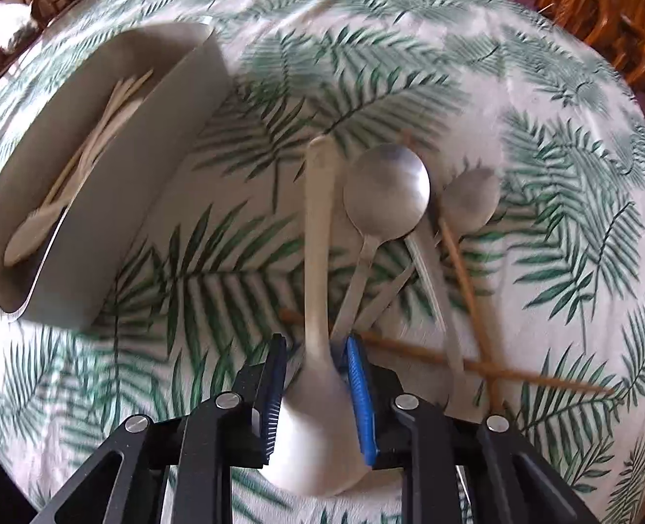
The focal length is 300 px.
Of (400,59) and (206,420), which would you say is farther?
(400,59)

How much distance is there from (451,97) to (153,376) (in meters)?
0.260

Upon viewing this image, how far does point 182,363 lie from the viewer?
0.429 feet

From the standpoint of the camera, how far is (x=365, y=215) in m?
0.147

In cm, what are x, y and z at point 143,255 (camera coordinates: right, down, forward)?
(-10.0, -0.4, 14.7)

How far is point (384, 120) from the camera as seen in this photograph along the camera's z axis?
0.173 m

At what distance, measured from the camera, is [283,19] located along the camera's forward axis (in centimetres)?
21.7

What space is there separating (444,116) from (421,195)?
3.18 inches

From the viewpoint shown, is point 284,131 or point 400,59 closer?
point 284,131

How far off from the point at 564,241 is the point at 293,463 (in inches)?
7.91

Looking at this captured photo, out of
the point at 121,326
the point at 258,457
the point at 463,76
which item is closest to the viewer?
the point at 258,457

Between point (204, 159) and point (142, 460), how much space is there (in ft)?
0.529

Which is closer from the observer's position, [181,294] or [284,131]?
[181,294]

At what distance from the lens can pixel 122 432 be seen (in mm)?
56

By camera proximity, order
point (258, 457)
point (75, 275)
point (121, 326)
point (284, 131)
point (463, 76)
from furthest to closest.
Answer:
point (463, 76)
point (284, 131)
point (121, 326)
point (75, 275)
point (258, 457)

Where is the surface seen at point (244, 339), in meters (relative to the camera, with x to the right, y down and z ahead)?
(-0.037, 0.036, 0.135)

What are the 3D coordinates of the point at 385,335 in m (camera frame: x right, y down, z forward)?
(0.029, 0.034, 0.135)

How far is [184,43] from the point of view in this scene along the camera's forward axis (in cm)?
15.6

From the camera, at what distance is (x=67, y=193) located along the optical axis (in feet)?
0.495

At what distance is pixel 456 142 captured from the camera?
169mm

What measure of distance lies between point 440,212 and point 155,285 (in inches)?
6.18

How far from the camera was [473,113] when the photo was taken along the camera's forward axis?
178 mm

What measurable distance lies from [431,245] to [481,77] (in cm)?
17.3
